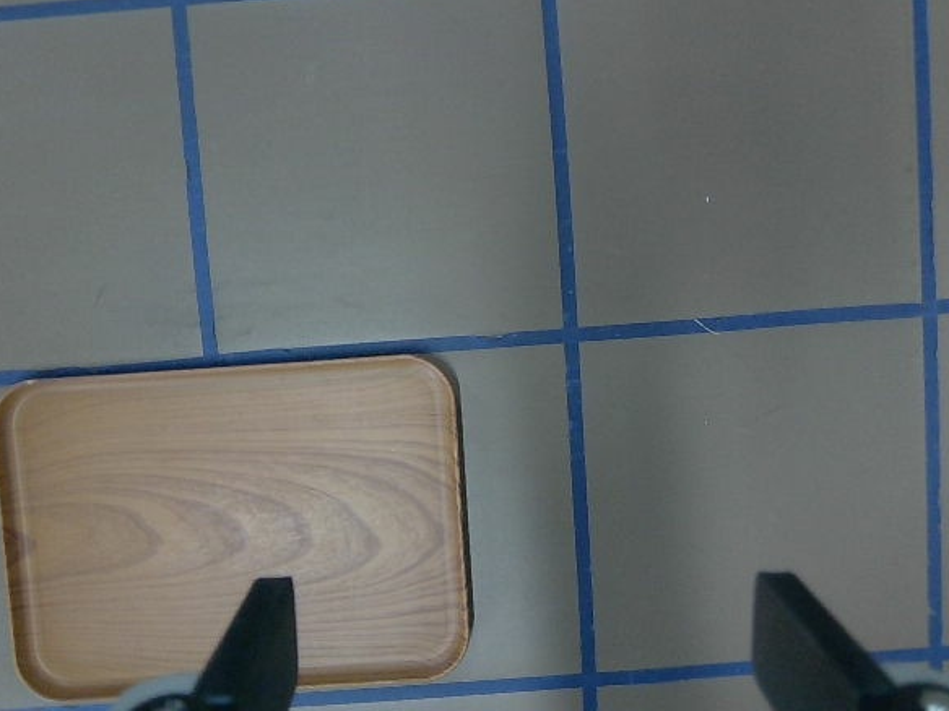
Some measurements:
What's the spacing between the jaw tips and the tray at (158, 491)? The Euclidean distance from the gripper fingertips to the tray at (158, 491) is 41.8 centimeters.
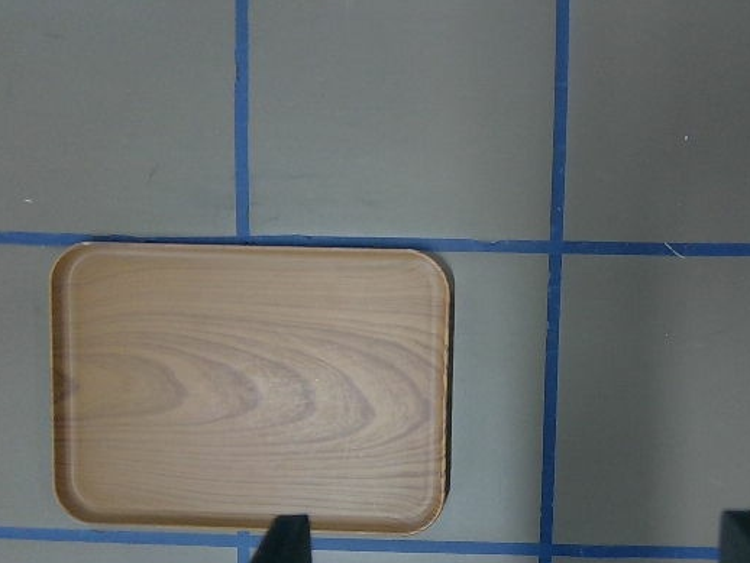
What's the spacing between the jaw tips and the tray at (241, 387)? The Euclidean distance from the gripper fingertips to the tray at (241, 387) is 41.4 centimeters.
